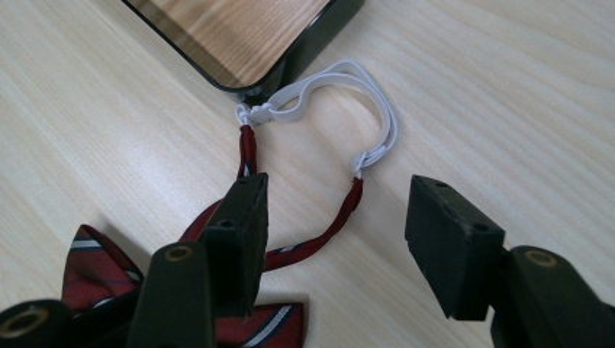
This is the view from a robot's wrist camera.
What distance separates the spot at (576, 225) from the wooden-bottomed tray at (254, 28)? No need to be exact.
Looks like 18 cm.
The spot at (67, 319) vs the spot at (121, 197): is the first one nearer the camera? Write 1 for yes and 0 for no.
1
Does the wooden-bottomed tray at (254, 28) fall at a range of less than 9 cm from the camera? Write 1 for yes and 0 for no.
0
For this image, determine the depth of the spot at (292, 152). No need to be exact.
16 cm.
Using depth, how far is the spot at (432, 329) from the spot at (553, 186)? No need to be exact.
About 9 cm.
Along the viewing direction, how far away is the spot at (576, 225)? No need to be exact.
I'd say 15 cm.
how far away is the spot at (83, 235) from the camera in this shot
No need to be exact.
Its depth is about 16 cm.
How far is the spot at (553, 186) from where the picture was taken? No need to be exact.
It's 15 cm away.
